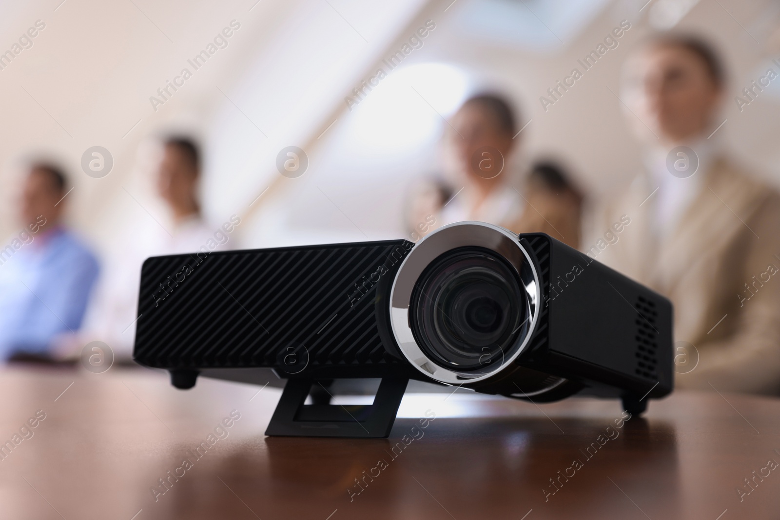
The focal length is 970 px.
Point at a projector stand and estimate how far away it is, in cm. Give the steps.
Position in the image: (335, 413)
Edges: (271, 418), (396, 409)
Apparent size = √((396 - 271)² + (418 - 409)²) = 125 px
Actual size ≈ 5.3 cm
Distance from the camera = focal length · actual size / apparent size = 970 · 5.3 / 125 = 41.1 cm
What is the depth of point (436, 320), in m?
0.393
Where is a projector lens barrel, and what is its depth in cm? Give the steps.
Position in the image: (465, 303)
Edges: (437, 379), (493, 225)
Apparent size = √((493 - 437)² + (379 - 225)²) = 164 px
Actual size ≈ 6.6 cm
Distance from the camera = focal length · actual size / apparent size = 970 · 6.6 / 164 = 39.0 cm
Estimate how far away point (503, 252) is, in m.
0.378
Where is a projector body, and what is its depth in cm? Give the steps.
Position in the image: (406, 323)
Edges: (141, 319), (668, 327)
Apparent size = √((668 - 141)² + (327 - 319)²) = 527 px
Actual size ≈ 22.1 cm
Distance from the camera = focal length · actual size / apparent size = 970 · 22.1 / 527 = 40.7 cm
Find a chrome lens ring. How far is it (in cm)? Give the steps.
Position in the image: (426, 259)
Edges: (421, 371), (496, 226)
Apparent size = √((496 - 421)² + (371 - 226)²) = 163 px
Actual size ≈ 6.5 cm
Distance from the camera = focal length · actual size / apparent size = 970 · 6.5 / 163 = 38.7 cm
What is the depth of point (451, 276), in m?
0.396
